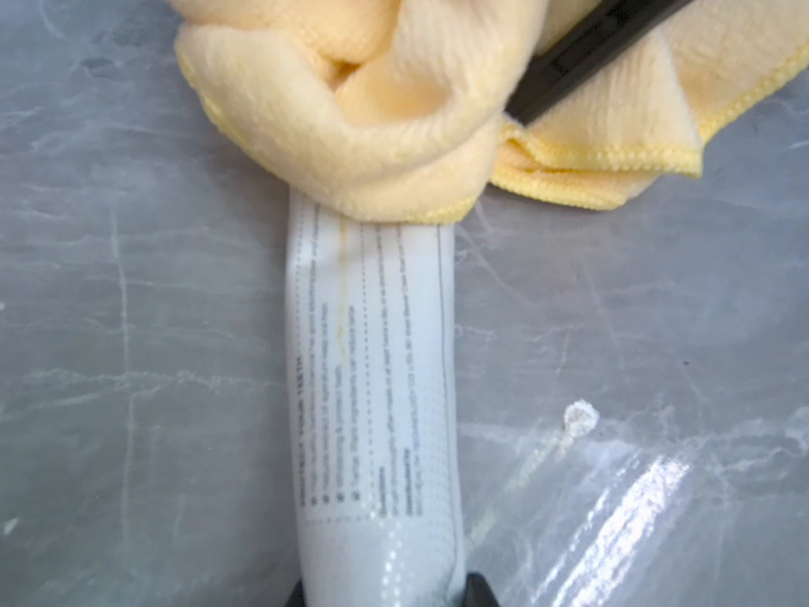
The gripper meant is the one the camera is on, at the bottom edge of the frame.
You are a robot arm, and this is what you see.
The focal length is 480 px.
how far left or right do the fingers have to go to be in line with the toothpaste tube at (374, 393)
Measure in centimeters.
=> 0.4 to the left
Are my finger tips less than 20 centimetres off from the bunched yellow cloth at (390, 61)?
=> yes
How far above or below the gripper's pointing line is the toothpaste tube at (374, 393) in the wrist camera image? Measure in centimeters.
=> 3.7 up
